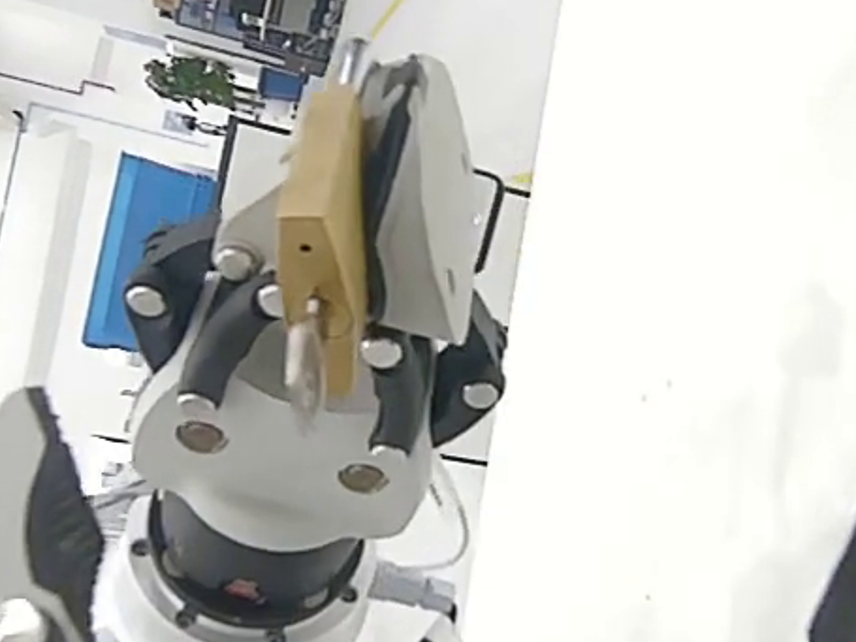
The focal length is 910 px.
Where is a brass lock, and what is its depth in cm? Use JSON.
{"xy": [322, 228], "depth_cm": 14.1}
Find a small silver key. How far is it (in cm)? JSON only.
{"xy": [303, 356], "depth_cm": 15.1}
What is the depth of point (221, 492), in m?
0.219
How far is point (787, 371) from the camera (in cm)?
34.1
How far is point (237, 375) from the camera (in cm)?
19.4
